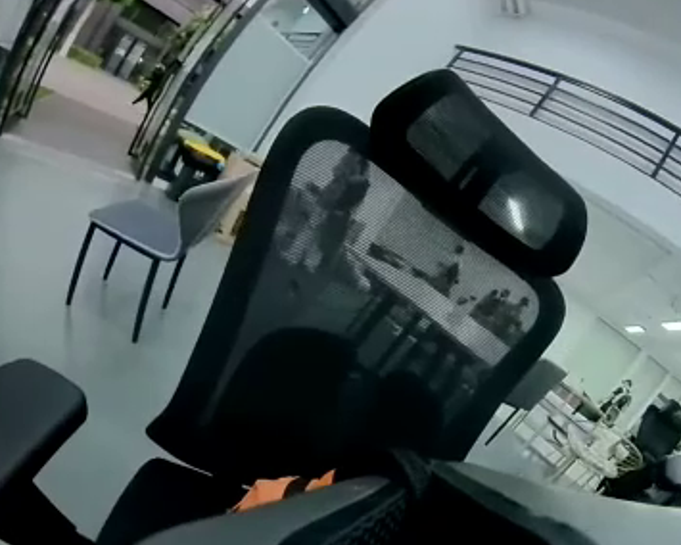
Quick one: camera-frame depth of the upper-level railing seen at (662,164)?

171.8 cm

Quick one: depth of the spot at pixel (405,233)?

39.0 cm

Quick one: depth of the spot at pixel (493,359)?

40.5 cm

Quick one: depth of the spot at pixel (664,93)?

175.2 cm

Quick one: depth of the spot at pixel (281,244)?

37.0 cm

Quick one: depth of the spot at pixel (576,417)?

181.2 cm

